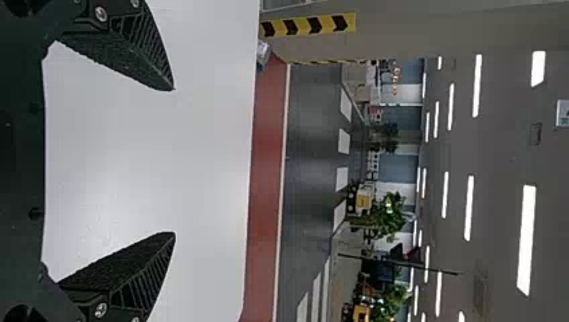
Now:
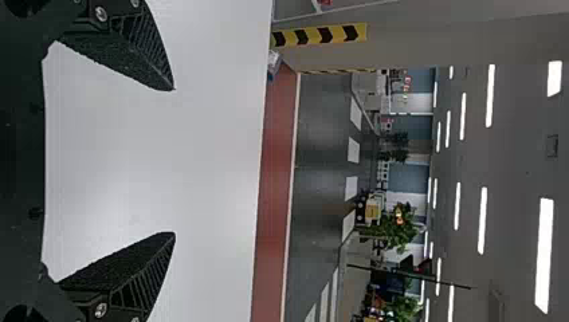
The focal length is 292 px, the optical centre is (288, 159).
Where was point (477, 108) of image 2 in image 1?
[464, 98]
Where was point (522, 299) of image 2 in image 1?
[506, 280]
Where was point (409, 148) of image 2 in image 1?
[399, 138]
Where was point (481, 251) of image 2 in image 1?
[467, 238]
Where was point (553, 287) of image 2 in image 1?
[534, 270]
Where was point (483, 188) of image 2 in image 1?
[470, 177]
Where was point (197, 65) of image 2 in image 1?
[187, 52]
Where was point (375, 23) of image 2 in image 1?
[364, 13]
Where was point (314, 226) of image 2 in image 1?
[306, 216]
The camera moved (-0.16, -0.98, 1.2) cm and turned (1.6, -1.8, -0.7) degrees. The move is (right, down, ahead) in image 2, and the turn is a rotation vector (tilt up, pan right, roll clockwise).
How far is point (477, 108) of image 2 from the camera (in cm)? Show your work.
In image 1: (464, 98)
Lens distortion: small
Without the rotation = (464, 98) rotated by (-1.6, 1.8, 0.7) degrees = (476, 108)
Shift in x = 476 - 477 = -1 px, too small to triangulate
Depth by eye ≈ 692.8 cm
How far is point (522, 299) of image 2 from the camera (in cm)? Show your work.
In image 1: (506, 280)
Lens distortion: small
Without the rotation = (506, 280) rotated by (-1.6, 1.8, 0.7) degrees = (522, 296)
Shift in y = 296 - 299 = -3 px, too small to triangulate
Depth by eye ≈ 385.9 cm
